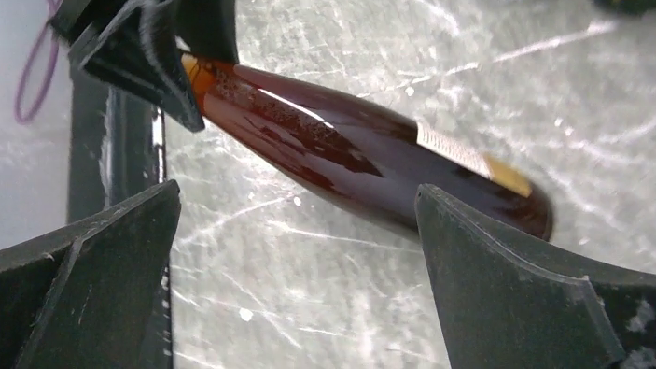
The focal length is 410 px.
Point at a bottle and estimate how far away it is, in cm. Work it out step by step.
Position in the image: (348, 149)
Opposite edges: (341, 207), (381, 106)
Apparent size = sqrt((381 - 341)^2 + (207 - 106)^2) = 109 px
Actual size ≈ 6.7 cm
Depth = focal length * actual size / apparent size = 410 * 6.7 / 109 = 25.2 cm
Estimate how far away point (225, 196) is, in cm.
38.9
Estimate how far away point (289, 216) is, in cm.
36.5
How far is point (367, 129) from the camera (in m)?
0.24
